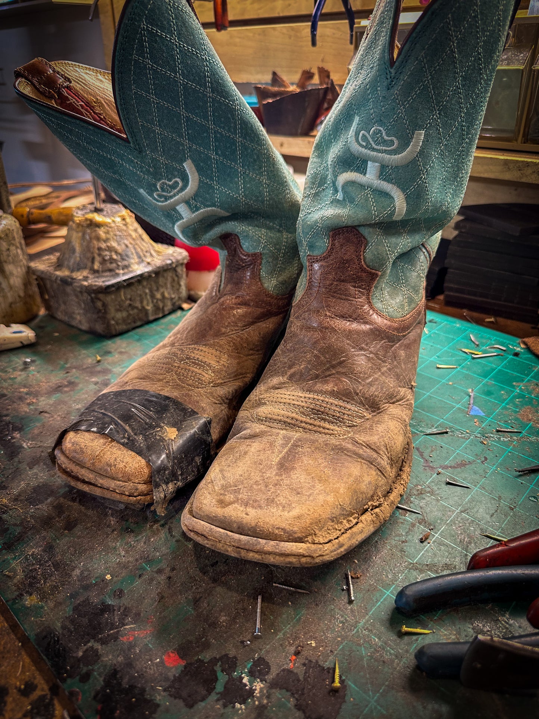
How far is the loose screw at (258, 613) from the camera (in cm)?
29.1
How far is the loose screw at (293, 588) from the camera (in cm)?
30.6
